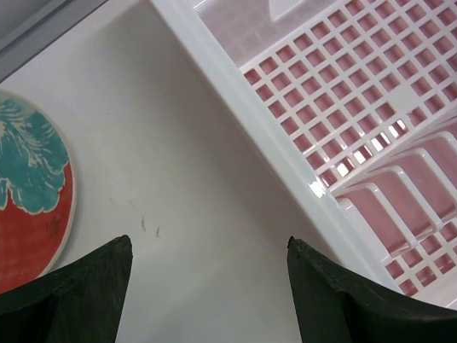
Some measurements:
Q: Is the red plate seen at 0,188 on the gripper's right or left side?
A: From what I can see, left.
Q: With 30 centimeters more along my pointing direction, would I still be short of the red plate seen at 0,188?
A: No.
